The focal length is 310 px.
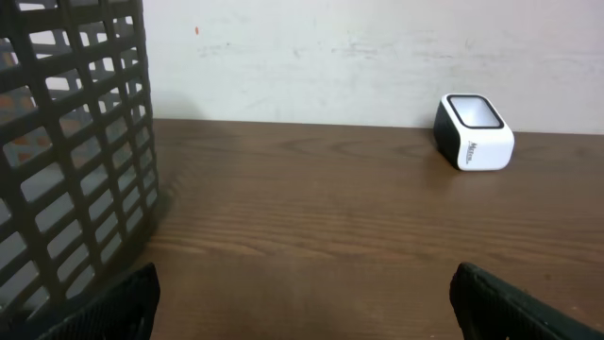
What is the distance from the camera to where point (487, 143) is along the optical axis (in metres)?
0.45

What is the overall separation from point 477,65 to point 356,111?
0.750 feet

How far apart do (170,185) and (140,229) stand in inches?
4.29

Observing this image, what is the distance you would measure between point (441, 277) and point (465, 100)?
0.32 m

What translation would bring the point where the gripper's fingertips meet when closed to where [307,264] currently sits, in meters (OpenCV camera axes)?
(0.004, 0.062, 0.218)

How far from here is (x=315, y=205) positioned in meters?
0.40

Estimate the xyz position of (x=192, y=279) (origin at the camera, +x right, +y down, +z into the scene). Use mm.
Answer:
(-108, 104, 293)

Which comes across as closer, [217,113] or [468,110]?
[468,110]

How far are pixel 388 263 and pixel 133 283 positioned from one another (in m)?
0.28

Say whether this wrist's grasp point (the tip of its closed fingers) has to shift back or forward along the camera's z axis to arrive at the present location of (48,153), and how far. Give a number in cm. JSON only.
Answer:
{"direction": "forward", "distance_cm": 8.0}

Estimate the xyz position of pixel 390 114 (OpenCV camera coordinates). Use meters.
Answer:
(0.169, -0.110, 0.600)

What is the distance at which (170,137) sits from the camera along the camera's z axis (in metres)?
0.55

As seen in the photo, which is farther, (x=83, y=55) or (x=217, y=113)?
(x=217, y=113)

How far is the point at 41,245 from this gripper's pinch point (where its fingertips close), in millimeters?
176

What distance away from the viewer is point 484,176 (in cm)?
46.9

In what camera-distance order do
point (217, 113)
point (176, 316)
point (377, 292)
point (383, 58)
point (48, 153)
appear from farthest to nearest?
point (217, 113) → point (383, 58) → point (377, 292) → point (176, 316) → point (48, 153)

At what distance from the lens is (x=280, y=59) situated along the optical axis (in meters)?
0.55

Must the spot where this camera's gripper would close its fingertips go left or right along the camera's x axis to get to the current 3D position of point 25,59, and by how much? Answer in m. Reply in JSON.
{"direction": "left", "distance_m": 0.139}

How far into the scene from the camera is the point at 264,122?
2.015 ft

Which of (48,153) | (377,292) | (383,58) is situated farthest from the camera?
(383,58)

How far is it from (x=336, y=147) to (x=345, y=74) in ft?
0.47

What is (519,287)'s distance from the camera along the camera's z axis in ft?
0.97

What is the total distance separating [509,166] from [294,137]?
36.1 centimetres

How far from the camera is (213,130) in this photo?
1.889 ft

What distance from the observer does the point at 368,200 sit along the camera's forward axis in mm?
406

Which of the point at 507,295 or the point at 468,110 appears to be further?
the point at 468,110

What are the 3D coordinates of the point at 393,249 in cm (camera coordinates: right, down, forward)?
(9.7, 8.6, 33.3)
